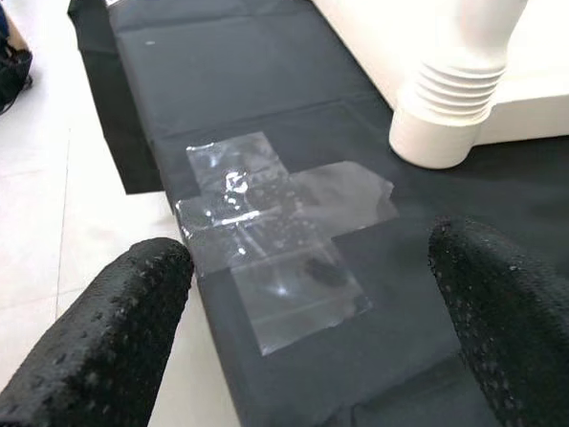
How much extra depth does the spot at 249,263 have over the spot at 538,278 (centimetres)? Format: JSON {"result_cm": 14.9}
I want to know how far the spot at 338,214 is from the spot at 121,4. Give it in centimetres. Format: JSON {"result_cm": 35.5}
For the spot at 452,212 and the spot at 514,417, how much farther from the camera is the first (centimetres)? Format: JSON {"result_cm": 17.3}
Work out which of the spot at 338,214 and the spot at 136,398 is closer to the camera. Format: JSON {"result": "spot at 136,398"}
